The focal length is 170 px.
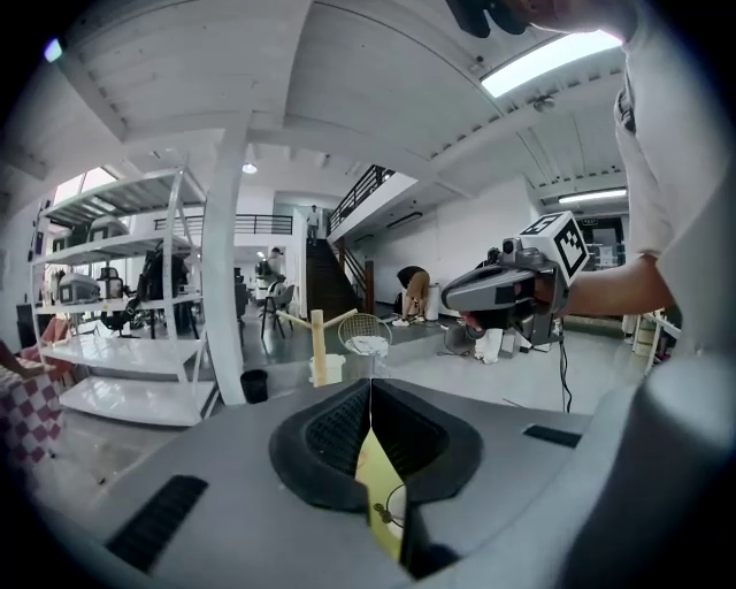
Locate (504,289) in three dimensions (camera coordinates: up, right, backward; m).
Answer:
(0.005, 0.148, -0.162)

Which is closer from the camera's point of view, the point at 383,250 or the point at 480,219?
the point at 480,219

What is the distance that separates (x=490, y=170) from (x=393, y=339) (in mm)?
3022

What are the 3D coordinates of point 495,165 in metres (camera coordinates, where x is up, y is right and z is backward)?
(1.924, 1.887, -1.892)

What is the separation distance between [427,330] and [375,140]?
2.79 metres

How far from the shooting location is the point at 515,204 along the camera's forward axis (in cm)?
208.7

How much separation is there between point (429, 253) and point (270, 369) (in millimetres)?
3683

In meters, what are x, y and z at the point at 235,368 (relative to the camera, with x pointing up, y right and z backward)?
(-0.647, -1.147, -1.208)

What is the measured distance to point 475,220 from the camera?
2748mm

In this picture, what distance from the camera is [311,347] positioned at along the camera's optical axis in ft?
6.59

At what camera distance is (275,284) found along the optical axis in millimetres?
2343

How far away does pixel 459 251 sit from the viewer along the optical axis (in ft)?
10.27

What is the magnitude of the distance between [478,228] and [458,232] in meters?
0.45

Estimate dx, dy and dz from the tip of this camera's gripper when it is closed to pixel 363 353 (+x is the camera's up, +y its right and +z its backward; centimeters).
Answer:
(-47.5, -4.9, -136.2)

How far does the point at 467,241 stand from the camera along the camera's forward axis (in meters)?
2.95

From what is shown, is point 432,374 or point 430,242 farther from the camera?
point 430,242

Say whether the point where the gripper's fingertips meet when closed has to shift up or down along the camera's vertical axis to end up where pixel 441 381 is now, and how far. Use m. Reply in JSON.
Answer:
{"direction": "down", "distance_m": 0.925}

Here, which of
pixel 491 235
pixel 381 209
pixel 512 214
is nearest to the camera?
pixel 512 214

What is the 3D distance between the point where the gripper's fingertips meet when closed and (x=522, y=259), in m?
0.22

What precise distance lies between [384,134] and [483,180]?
1.92 meters

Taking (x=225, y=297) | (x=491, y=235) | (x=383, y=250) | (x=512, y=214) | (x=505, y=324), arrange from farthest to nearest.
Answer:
(x=383, y=250)
(x=491, y=235)
(x=512, y=214)
(x=225, y=297)
(x=505, y=324)

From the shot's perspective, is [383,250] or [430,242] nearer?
[430,242]

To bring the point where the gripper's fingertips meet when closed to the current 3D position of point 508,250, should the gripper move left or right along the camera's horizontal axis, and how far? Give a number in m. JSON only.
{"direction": "right", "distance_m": 0.186}

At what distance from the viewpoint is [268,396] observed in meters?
1.43

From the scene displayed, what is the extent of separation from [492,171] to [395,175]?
1.65 meters

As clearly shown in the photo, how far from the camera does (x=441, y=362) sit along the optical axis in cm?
215.1

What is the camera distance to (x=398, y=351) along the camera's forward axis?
218.8cm
